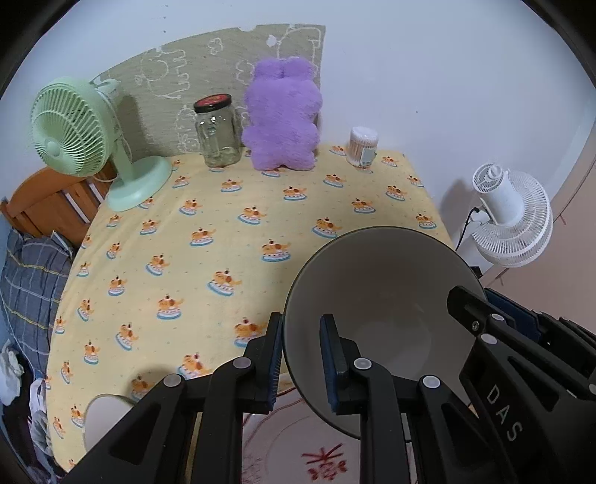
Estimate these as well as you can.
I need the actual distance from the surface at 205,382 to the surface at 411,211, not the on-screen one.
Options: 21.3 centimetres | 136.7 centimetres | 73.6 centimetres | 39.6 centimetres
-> 39.6 centimetres
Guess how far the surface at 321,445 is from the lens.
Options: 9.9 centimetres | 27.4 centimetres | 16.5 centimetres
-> 16.5 centimetres
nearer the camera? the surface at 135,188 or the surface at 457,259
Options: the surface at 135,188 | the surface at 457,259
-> the surface at 457,259
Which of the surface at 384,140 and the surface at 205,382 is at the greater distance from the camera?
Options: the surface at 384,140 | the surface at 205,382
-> the surface at 384,140
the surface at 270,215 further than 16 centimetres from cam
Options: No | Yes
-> Yes
